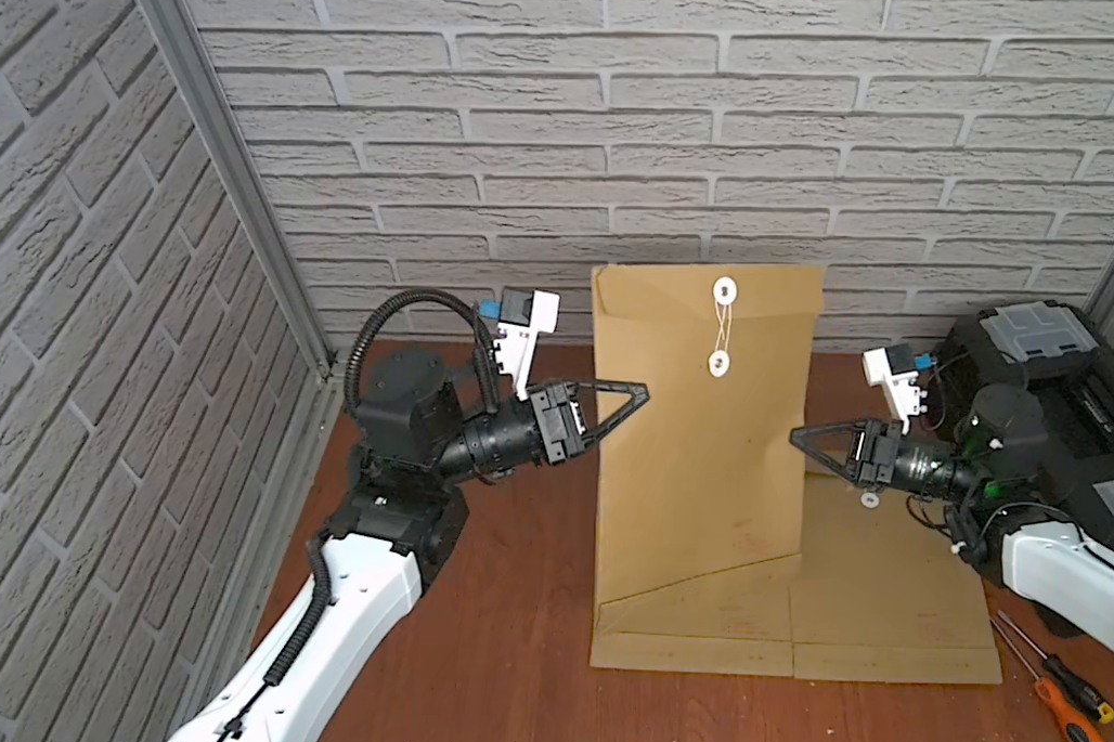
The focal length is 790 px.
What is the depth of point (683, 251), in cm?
112.9
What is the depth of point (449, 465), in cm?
61.9
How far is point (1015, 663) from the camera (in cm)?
92.1
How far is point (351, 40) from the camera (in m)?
0.894
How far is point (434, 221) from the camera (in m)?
1.088
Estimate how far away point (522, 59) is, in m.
0.912
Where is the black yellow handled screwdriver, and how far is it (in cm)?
(1054, 664), 91.0 cm
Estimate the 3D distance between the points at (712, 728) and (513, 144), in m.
0.749
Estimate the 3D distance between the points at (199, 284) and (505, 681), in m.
0.600
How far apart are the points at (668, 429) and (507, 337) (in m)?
0.157
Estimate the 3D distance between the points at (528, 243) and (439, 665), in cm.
57.8
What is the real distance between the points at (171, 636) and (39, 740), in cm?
20.3
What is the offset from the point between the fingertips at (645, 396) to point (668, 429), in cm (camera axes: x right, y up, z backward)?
2.0, -2.8, -0.5
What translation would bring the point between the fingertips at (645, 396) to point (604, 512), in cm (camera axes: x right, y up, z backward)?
-3.6, -10.1, -1.3
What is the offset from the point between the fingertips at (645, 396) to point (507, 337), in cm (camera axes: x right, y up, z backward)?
-11.2, 4.7, 3.3
